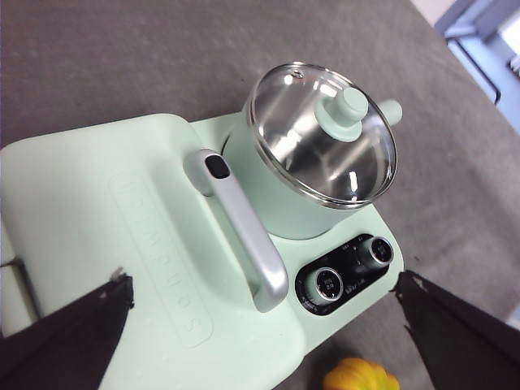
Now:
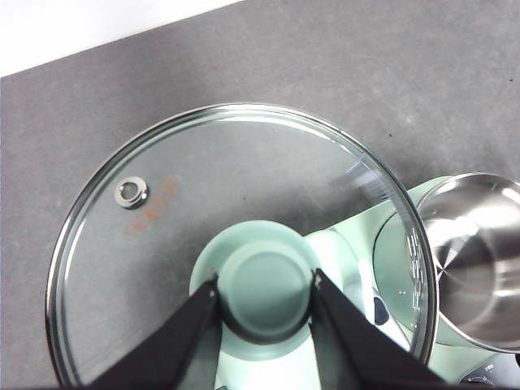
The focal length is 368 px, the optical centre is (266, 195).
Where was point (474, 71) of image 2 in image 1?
[314, 48]
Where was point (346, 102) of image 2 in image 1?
[201, 44]
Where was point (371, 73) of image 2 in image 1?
[227, 28]
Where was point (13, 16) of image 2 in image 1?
out of view
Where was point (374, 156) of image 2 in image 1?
moved
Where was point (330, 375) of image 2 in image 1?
on the gripper
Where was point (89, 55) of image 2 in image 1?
out of view
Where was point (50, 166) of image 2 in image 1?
out of view
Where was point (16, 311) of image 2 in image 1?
out of view
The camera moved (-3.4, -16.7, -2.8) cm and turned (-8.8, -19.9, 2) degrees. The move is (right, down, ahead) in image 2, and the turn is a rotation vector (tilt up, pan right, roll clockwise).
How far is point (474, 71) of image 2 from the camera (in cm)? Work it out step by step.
In image 1: (314, 48)
Lens distortion: small
Without the rotation = (314, 48) rotated by (8.8, 19.9, -2) degrees = (460, -50)
Shift in y = -50 - 71 = -121 px
Pixels from centre = -50 - 195 = -245 px
Depth = (focal length * move down - pixels from centre * move ahead) / shift = (368 * (-16.7) - (-245) * (-2.8)) / (-121) = (-6145.6 - 686) / (-121) = -6831.6 / (-121) = 56.5 cm
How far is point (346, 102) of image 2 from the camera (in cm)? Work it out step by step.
In image 1: (201, 44)
Lens distortion: small
Without the rotation = (201, 44) rotated by (8.8, 19.9, -2) degrees = (324, -27)
Shift in y = -27 - 102 = -129 px
Pixels from centre = -27 - 195 = -222 px
Depth = (focal length * move down - pixels from centre * move ahead) / shift = (368 * (-16.7) - (-222) * (-2.8)) / (-129) = (-6145.6 - 621.6) / (-129) = -6767.2 / (-129) = 52.5 cm
